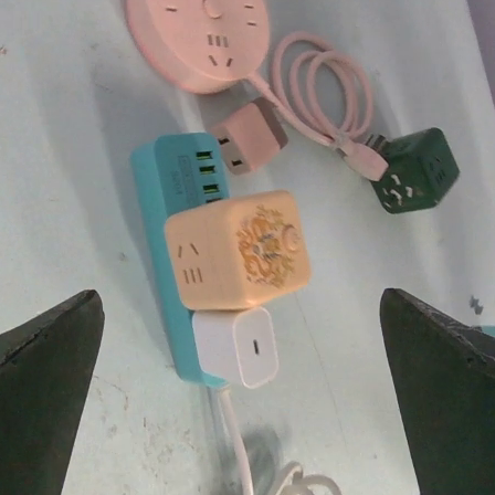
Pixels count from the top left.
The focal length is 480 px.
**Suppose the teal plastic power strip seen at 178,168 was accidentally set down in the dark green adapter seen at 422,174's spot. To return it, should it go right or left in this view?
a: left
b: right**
a

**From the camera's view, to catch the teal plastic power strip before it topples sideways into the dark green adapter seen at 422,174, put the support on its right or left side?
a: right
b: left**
a

